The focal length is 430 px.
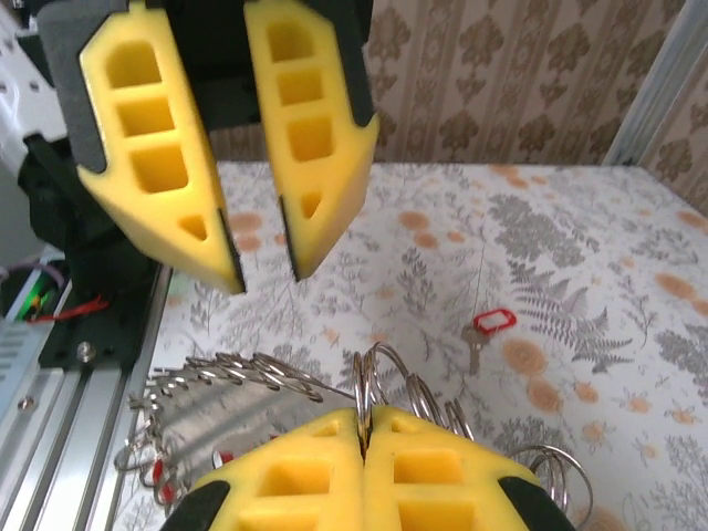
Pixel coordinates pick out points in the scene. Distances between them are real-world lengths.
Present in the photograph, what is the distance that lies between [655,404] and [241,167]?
0.537m

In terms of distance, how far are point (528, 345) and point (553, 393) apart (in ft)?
0.165

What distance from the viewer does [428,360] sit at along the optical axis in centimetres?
37.7

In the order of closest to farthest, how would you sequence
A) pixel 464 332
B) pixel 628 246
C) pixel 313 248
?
pixel 313 248
pixel 464 332
pixel 628 246

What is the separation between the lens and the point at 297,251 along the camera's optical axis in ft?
0.318

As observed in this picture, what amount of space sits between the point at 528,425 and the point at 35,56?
1.189 ft

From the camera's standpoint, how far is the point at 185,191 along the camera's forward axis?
0.093m

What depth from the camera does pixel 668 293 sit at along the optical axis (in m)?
0.474

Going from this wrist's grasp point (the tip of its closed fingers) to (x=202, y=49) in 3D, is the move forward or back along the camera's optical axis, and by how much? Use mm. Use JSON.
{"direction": "forward", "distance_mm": 37}

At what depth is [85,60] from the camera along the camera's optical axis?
9.1 cm

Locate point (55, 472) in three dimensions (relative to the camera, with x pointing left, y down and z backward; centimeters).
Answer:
(19.9, 13.7, -28.2)

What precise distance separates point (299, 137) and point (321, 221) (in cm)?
2.1

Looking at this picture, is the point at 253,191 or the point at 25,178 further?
the point at 253,191

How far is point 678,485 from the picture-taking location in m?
0.312

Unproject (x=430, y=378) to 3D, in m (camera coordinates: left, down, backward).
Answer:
(-0.062, 0.095, -0.362)

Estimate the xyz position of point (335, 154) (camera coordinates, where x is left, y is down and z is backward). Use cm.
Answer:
(0.5, -2.5, -9.9)

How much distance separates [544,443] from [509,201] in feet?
1.155

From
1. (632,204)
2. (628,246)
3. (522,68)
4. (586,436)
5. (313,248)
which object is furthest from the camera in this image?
(522,68)

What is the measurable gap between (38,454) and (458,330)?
1.112ft

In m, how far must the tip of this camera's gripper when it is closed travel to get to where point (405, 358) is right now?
0.289

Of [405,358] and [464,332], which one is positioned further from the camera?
[464,332]

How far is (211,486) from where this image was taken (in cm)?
6.3

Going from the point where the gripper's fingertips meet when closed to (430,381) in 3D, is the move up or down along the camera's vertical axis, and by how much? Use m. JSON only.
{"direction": "down", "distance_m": 0.061}

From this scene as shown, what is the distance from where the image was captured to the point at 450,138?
28.31 inches

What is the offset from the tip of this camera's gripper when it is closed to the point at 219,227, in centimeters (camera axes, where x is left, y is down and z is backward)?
(3.1, -4.4, -0.1)

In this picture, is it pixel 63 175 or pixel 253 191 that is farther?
pixel 253 191

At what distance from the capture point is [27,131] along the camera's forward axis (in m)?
0.288
